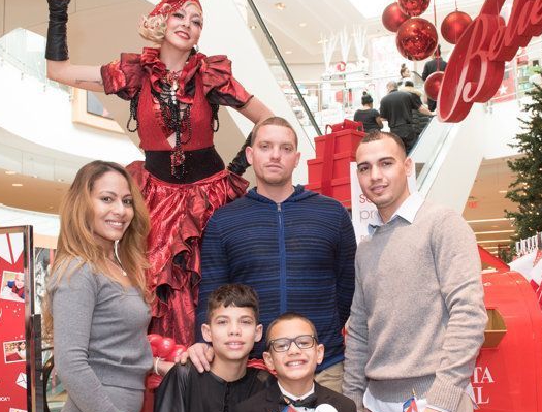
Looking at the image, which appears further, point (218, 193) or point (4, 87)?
point (4, 87)

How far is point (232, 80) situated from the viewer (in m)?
2.92

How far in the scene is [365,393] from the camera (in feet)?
7.75

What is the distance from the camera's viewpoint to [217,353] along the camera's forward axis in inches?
87.1

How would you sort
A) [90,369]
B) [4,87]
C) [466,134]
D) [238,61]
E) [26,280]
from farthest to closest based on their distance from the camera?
[4,87] → [466,134] → [238,61] → [26,280] → [90,369]

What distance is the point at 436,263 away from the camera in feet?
7.36

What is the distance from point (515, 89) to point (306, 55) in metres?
5.31

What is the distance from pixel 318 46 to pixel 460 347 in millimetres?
7549

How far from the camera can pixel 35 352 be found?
2401 millimetres

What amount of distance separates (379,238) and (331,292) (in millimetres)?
283

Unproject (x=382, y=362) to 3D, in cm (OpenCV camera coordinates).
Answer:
(38, 53, 226)

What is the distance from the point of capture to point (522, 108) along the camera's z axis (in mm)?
4185

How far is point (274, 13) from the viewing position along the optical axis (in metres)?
7.17

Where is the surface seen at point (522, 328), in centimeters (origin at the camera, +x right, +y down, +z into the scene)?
(97, 47, 255)

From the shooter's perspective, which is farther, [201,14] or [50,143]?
[50,143]

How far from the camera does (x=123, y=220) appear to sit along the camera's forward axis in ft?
7.69

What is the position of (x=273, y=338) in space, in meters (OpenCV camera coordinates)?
(0.01, 0.42, 2.15)

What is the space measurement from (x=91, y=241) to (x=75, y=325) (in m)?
0.30

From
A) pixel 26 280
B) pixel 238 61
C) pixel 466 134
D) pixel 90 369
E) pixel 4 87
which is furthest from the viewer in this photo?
pixel 4 87

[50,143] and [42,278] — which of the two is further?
[50,143]

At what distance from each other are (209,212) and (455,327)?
3.59ft

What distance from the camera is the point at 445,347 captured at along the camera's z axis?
208cm

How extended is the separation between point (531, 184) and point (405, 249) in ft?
6.61
